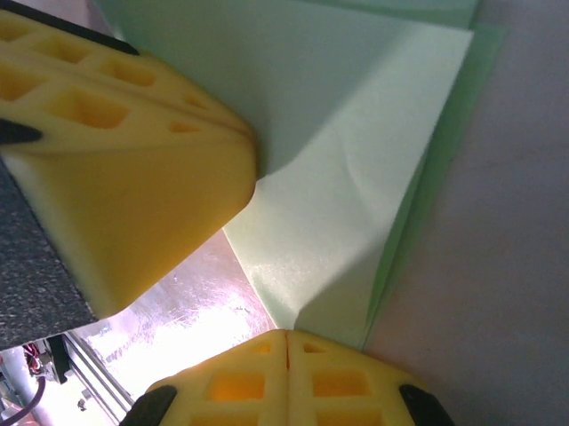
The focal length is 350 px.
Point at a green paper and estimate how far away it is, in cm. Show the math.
Position in the image: (425, 185)
Endpoints: (369, 323), (492, 26)
Size in the image = √((492 - 369)² + (323 - 26)²) = 321 px
Physical size ≈ 5.6 cm
Distance = focal length · physical size / size in the image = 350 · 5.6 / 321 = 6.1 cm
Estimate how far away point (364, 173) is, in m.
0.06
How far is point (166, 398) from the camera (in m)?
0.06
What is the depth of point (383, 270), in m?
0.07
